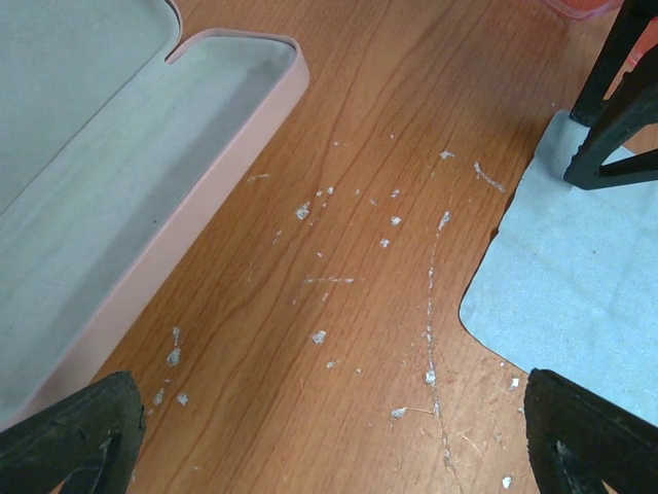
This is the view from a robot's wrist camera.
What forward distance along the gripper's axis separates the fingertips from the light-blue cloth at (560, 301)? I need it in m. approximately 0.095 meters
L/R offset to the light-blue cloth at (560, 301) from the tips? I need it in m. right 0.112 meters
